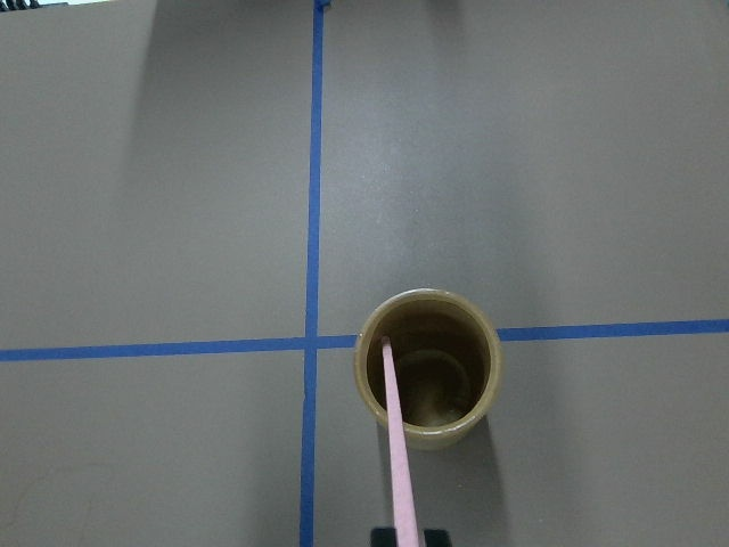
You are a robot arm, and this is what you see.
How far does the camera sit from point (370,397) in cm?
28.2 centimetres.
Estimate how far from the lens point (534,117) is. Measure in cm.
48.1 centimetres.
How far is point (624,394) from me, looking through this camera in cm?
38.8 centimetres.
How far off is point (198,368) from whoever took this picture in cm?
43.2 centimetres.
